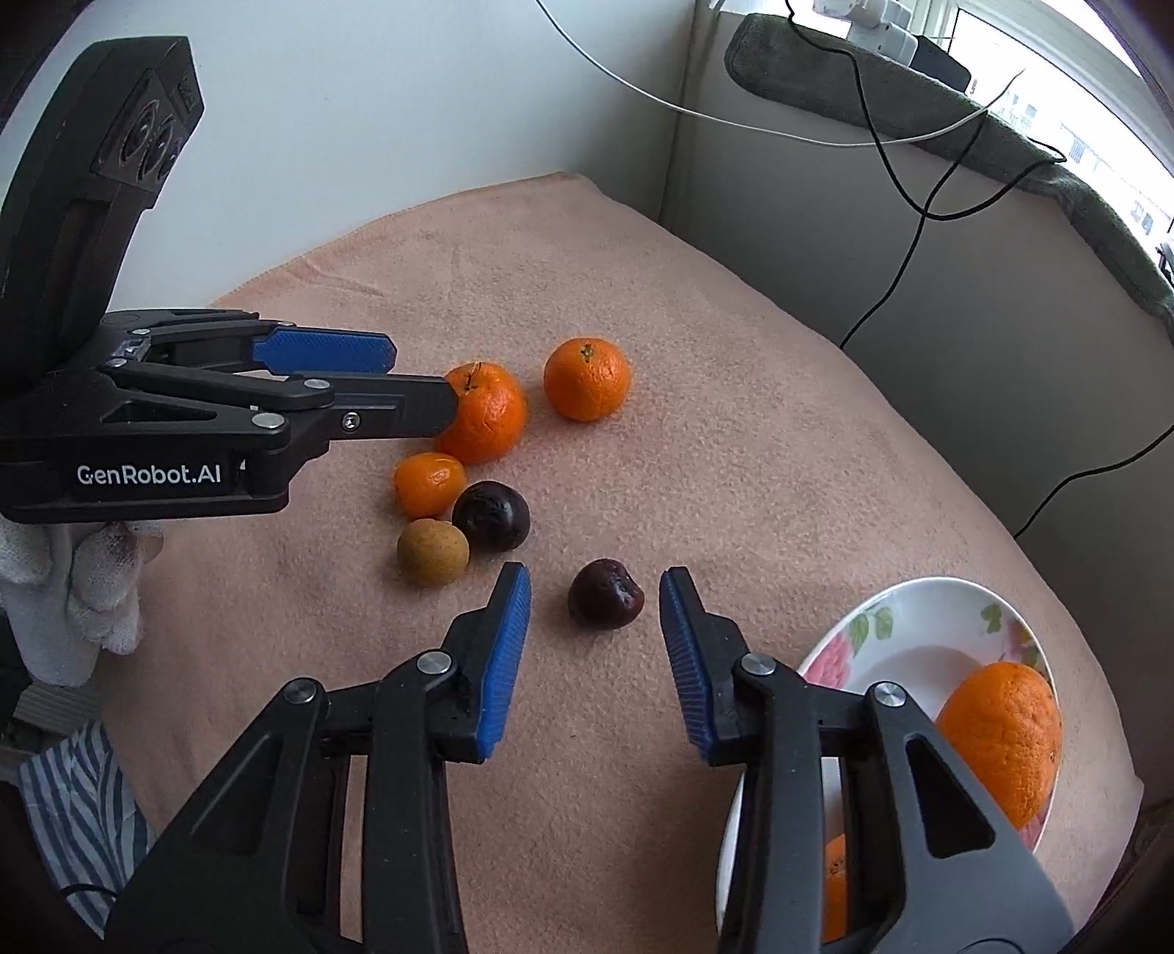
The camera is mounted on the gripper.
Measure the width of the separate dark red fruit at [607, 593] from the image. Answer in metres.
That'd be about 0.024m.
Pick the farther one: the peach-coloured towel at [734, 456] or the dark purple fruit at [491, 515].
The peach-coloured towel is more distant.
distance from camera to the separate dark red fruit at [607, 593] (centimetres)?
It's roughly 14.1cm from the lens.
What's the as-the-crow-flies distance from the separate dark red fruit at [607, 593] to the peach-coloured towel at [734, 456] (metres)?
The distance is about 0.090m.
